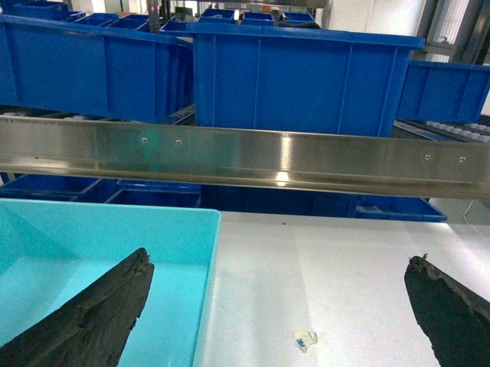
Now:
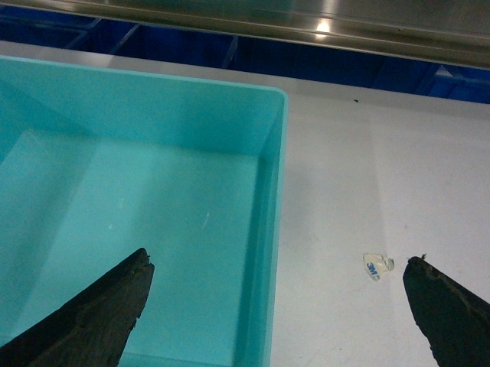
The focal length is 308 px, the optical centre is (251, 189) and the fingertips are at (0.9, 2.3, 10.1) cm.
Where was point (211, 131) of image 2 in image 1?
[168, 247]
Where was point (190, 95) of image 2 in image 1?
[153, 219]
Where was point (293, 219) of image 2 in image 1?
[235, 310]
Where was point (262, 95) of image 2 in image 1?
[203, 215]
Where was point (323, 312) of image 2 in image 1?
out of view
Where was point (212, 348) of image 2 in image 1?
out of view
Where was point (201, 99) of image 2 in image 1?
[161, 221]
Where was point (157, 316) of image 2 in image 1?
out of view
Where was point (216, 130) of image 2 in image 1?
[172, 245]
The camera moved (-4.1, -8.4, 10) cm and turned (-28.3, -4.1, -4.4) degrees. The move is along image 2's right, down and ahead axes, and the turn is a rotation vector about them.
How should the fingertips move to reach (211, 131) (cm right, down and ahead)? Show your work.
Same point in image 1: (168, 247)
Lens distortion: small
With the camera's turn undone = (168, 247) rotated by (28.3, 4.1, 4.4) degrees = (191, 85)
Disparity in y = 85 - 131 = -46 px
Pixels from centre = 85 - 189 = -104 px
Depth = (focal length * move down - pixels from centre * move ahead) / disparity = (308 * (-8.4) - (-104) * 10) / (-46) = (-2587.2 - (-1040)) / (-46) = -1547.2 / (-46) = 33.6 cm
Right of the camera = (x - centre x) * depth / focal length = (211 - 251) * 33.6 / 308 = -4.4 cm
Down from the camera = (y - centre y) * depth / focal length = (131 - 189) * 33.6 / 308 = -6.3 cm
From the fingertips = (right, down, depth) - fingertips = (-4.4, -6.3, 33.6) - (0.9, 2.3, 10.1) = (-5.3, -8.6, 23.5) cm
Between the fingers? no
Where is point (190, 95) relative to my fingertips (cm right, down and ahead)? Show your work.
Same point in image 1: (153, 219)
Lens distortion: small
With the camera's turn undone = (153, 219) rotated by (28.3, 4.1, 4.4) degrees = (174, 53)
Disparity in y = 53 - 95 = -42 px
Pixels from centre = 53 - 189 = -136 px
Depth = (focal length * move down - pixels from centre * move ahead) / disparity = (308 * (-8.4) - (-136) * 10) / (-42) = (-2587.2 - (-1360)) / (-42) = -1227.2 / (-42) = 29.2 cm
Right of the camera = (x - centre x) * depth / focal length = (190 - 251) * 29.2 / 308 = -5.8 cm
Down from the camera = (y - centre y) * depth / focal length = (95 - 189) * 29.2 / 308 = -8.9 cm
From the fingertips = (right, down, depth) - fingertips = (-5.8, -8.9, 29.2) - (0.9, 2.3, 10.1) = (-6.7, -11.2, 19.1) cm
Between the fingers? no
